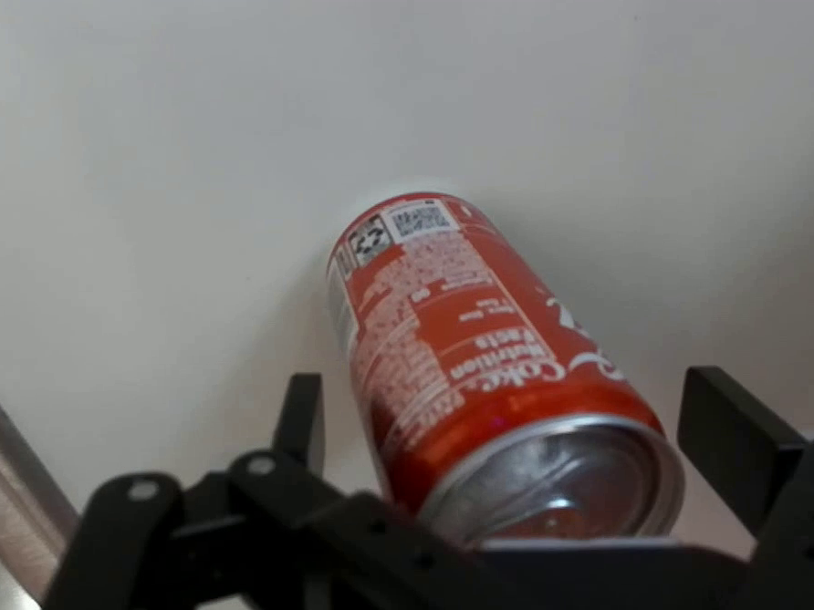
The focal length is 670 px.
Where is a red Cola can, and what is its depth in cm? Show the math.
Position in the image: (480, 338)
Opposite edges: (384, 485), (575, 321)
Size in the image = sqrt((575 - 384)^2 + (485 - 321)^2) = 252 px
Real size ≈ 5.3 cm
Distance = focal length * real size / size in the image = 670 * 5.3 / 252 = 14.1 cm
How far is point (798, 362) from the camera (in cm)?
26.6
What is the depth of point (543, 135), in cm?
19.4
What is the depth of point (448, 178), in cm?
19.6
